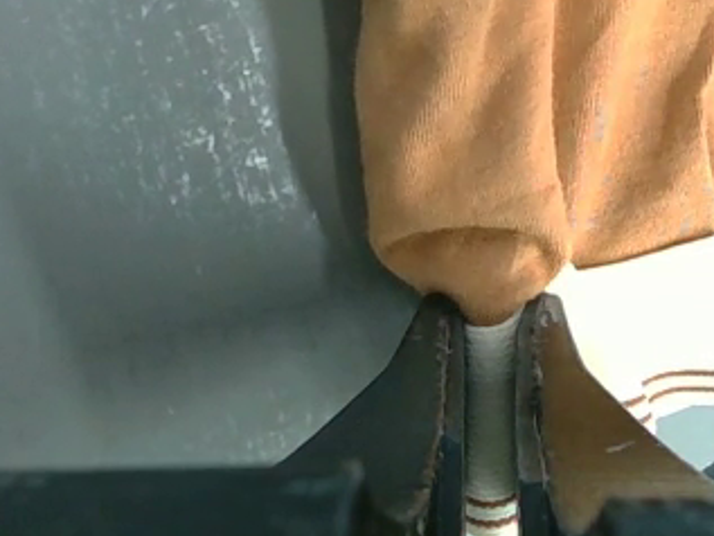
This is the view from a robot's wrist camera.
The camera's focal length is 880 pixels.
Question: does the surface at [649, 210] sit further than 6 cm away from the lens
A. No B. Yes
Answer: B

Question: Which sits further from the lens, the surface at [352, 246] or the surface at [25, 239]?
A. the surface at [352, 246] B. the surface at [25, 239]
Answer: A

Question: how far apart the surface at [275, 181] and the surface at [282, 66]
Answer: 1.7 cm

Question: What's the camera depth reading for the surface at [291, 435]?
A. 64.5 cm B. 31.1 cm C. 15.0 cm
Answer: C

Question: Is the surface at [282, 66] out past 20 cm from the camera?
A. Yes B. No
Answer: B

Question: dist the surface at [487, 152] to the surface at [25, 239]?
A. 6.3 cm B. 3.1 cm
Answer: A

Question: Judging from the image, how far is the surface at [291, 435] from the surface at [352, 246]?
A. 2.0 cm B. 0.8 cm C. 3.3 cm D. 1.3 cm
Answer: C

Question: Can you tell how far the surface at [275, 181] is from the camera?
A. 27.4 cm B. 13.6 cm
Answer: B

